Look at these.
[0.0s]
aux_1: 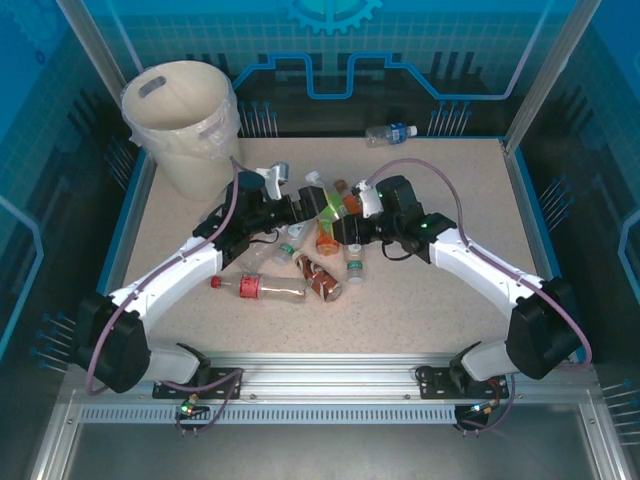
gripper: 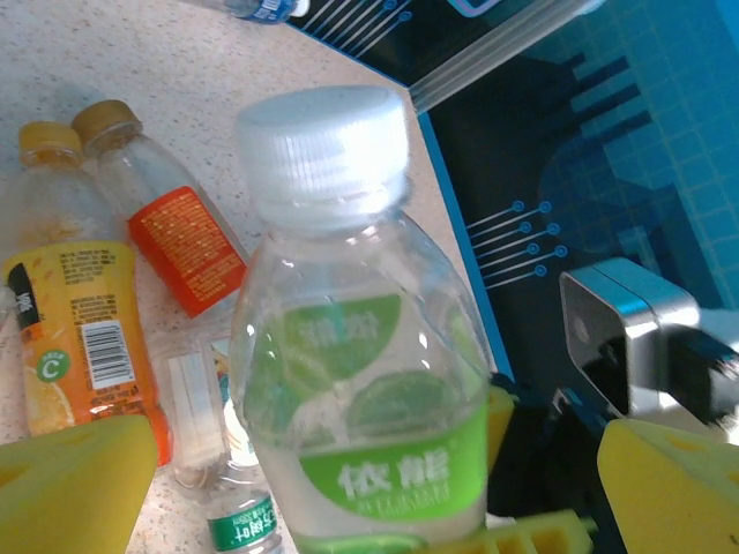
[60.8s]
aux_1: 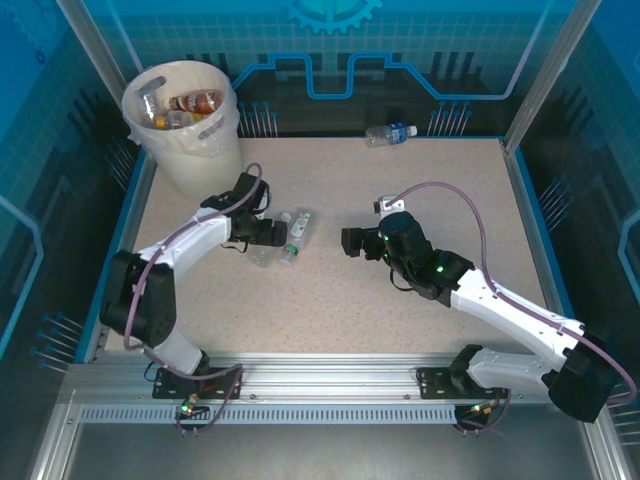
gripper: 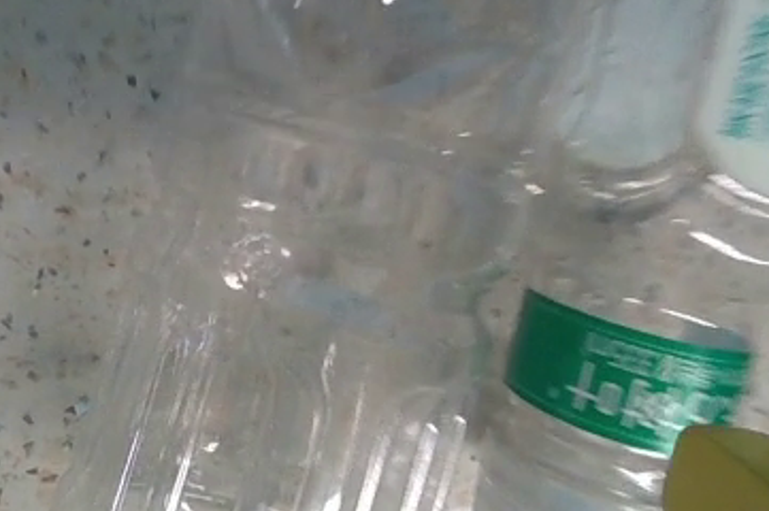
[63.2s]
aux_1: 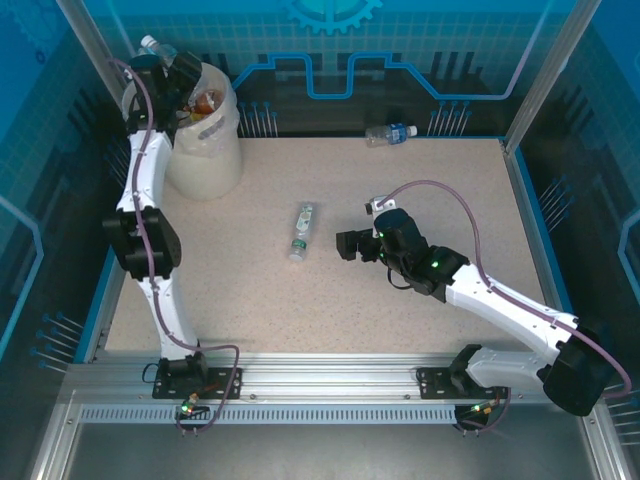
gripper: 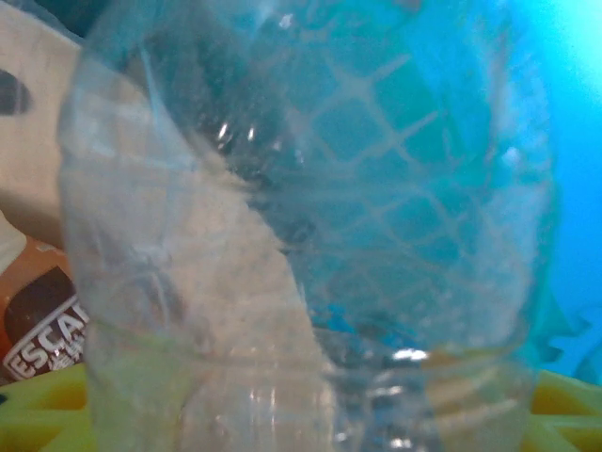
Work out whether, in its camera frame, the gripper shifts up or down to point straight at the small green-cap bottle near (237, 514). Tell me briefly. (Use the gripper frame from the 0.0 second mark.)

Down, in the image.

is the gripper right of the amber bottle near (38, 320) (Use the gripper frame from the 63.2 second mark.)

yes

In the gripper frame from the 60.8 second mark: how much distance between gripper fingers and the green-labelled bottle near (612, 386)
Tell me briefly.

About 6.6 centimeters straight-line.

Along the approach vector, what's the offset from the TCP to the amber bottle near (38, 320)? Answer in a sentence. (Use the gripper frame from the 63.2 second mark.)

The amber bottle near (38, 320) is 4.7 centimeters ahead.

